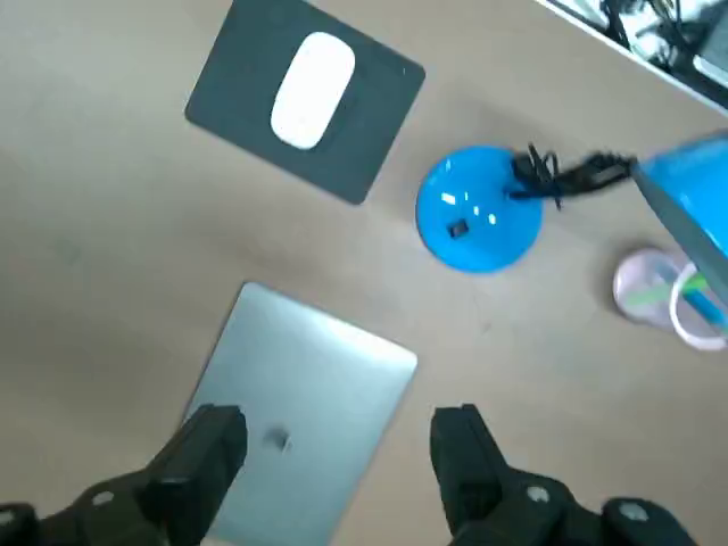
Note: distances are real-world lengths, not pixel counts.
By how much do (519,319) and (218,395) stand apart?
35.2 cm

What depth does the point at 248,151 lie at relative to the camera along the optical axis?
0.461 metres

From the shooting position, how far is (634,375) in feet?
1.712

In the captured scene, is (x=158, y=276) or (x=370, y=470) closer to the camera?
(x=158, y=276)

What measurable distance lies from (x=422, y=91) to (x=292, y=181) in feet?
0.546

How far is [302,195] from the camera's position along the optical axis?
1.544ft

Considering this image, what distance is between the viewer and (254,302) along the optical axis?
0.483 m

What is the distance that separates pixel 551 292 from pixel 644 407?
190mm

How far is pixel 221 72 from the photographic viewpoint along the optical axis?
0.448 metres

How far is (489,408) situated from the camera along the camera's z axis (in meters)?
0.517

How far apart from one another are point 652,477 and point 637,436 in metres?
0.060

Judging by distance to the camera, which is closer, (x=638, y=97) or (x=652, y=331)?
(x=638, y=97)

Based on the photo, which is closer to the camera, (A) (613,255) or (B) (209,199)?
(B) (209,199)

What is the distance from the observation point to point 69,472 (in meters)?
0.498

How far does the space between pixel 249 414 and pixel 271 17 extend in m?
0.426

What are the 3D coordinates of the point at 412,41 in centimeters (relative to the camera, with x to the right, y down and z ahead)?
(4.7, -24.6, 45.5)

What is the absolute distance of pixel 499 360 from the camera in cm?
51.0

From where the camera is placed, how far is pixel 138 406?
49.3cm

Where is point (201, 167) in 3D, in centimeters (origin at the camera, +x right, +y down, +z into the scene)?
(-17.4, -11.6, 46.1)

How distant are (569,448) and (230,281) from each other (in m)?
0.447

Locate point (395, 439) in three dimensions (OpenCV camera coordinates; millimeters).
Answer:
(33, 190, 516)
